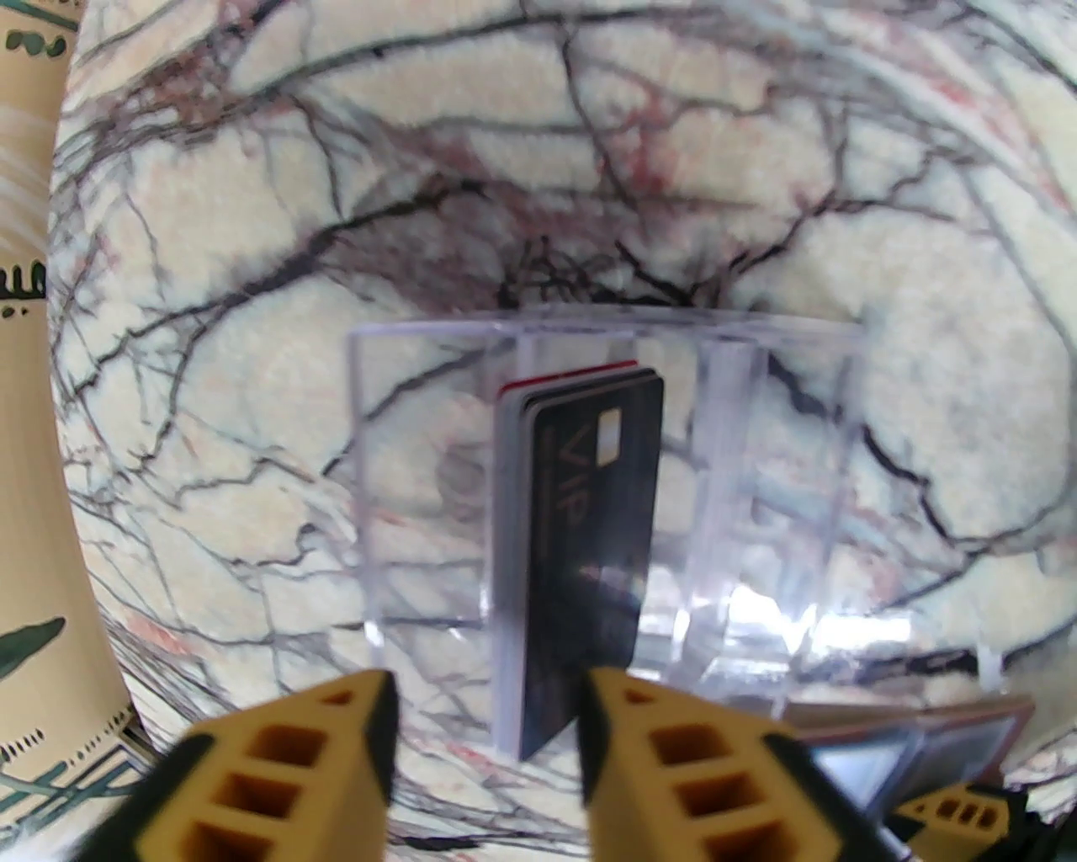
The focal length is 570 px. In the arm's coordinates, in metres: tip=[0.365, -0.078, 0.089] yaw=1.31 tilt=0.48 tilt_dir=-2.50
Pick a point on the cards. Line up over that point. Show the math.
Cards: at (580, 540)
Where the gripper would land: (486, 634)
Error right in the picture ≈ 0.014 m
Error up in the picture ≈ 0.016 m
Picture right, in the arm's axes = (cos(yaw), sin(yaw)) = (cos(1.31), sin(1.31)) = (0.258, 0.966)
Picture up, in the arm's axes = (-sin(yaw), cos(yaw)) = (-0.966, 0.258)
Move = error right × picture right + error up × picture up = 0.014 × (0.258, 0.966) + 0.016 × (-0.966, 0.258) = (-0.012, 0.018) m
New position = tip + move = (0.365, -0.078) + (-0.012, 0.018) = (0.353, -0.060) m
Length of the move = √((-0.012)² + 0.018²) = 0.022 m
Lined up before moving (within 0.02 m)? 0.022 ≥ 0.02, so no
